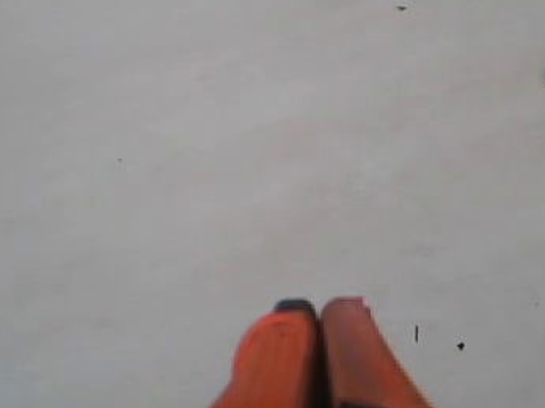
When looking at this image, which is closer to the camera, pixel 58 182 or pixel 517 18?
pixel 58 182

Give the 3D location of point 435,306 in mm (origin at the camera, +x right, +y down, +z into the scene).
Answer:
(85, 53, 402)

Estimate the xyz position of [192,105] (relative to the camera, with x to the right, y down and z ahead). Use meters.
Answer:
(-0.052, -0.063, 0.498)

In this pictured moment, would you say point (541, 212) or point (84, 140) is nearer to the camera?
point (541, 212)

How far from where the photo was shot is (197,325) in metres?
0.407

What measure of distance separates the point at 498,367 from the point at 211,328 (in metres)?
0.145

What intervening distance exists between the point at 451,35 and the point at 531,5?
0.065 meters

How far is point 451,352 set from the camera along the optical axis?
387mm

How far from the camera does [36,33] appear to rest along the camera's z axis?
55.0 centimetres

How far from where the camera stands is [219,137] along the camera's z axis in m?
0.480

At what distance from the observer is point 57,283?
430 mm

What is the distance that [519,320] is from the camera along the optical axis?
0.393m

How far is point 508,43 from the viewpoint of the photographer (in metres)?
0.508

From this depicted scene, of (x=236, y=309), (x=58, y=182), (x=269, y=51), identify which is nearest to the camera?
(x=236, y=309)

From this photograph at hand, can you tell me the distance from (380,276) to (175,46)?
226 millimetres

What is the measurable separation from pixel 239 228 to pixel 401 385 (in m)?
0.350

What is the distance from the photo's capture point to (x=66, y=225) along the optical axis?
452 mm

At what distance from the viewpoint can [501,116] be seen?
470 mm

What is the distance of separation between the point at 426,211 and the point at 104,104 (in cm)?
21.9

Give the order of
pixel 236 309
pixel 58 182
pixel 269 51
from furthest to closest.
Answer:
1. pixel 269 51
2. pixel 58 182
3. pixel 236 309

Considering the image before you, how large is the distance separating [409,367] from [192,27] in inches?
11.27

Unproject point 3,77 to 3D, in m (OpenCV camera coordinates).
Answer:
(-0.179, -0.085, 0.526)

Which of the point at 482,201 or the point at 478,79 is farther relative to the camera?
the point at 478,79
